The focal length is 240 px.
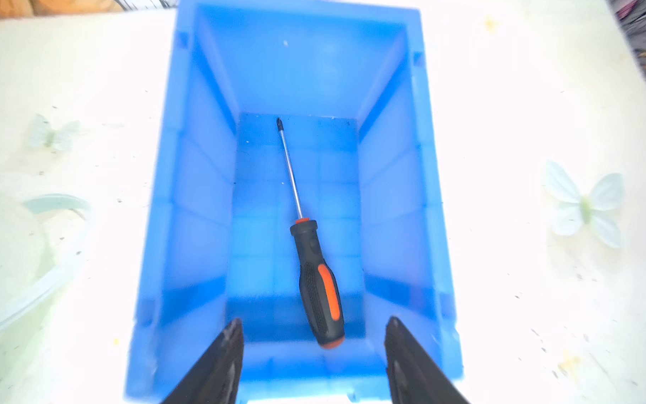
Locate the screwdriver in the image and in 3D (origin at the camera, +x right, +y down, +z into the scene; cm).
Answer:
(317, 283), at (-0.5, 6.3, 19.9)

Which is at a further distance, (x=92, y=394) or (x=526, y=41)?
(x=526, y=41)

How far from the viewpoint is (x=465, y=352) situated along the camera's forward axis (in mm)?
233

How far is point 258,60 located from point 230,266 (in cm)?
16.7

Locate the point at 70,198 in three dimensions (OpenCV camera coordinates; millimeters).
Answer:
(-233, -3, 214)

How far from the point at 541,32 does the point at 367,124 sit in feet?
1.03

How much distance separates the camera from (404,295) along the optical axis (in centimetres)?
15.7

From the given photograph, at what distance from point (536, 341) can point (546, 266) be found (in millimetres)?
72

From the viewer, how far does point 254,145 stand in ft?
0.80

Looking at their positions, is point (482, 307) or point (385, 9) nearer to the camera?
point (385, 9)

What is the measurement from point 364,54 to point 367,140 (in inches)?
2.77

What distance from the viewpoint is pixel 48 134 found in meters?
0.22

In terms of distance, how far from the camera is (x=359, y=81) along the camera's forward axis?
0.20 metres

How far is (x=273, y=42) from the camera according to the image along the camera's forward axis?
0.17 metres

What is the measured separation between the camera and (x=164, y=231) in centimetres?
12.0

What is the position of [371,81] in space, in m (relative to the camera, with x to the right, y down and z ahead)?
(0.041, -0.097, 0.204)

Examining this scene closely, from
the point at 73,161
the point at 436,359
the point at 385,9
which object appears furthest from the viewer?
the point at 73,161

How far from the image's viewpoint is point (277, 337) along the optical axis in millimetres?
214
